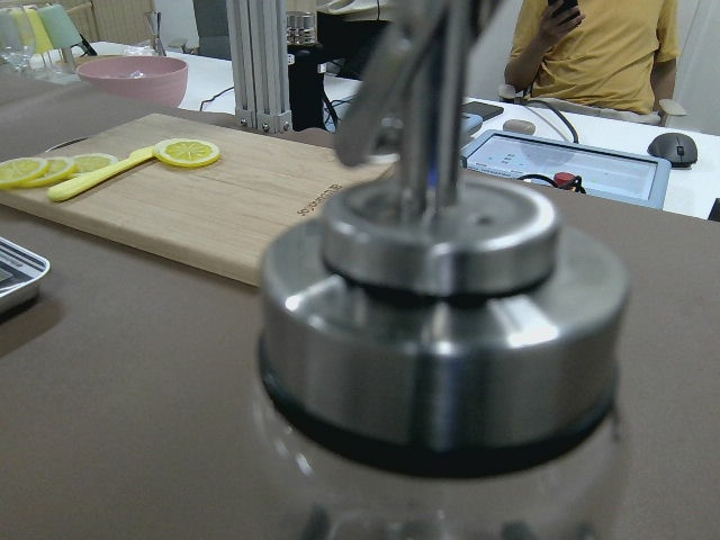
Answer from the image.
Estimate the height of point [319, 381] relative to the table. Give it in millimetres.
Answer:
Its height is 60 mm.
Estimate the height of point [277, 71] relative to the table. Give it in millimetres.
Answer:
Its height is 79 mm.
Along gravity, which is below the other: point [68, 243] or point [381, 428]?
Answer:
Point [68, 243] is lower.
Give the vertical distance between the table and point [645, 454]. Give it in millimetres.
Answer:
Its height is 0 mm.
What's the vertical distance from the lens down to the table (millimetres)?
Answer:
It's 218 mm up.
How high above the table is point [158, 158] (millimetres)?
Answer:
It's 23 mm up.
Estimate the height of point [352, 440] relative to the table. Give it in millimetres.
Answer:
It's 41 mm up.
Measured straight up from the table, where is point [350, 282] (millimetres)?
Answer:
Its height is 87 mm.
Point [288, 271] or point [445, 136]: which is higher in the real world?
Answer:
Point [445, 136] is higher.
